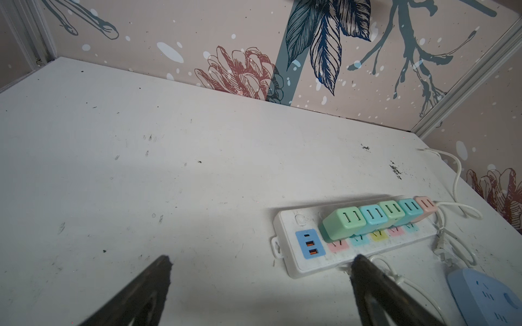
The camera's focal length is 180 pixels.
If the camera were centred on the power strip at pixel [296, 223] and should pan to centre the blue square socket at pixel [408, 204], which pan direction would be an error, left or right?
Left.
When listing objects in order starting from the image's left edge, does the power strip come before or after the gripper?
After.
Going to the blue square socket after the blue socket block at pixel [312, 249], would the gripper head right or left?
Right.
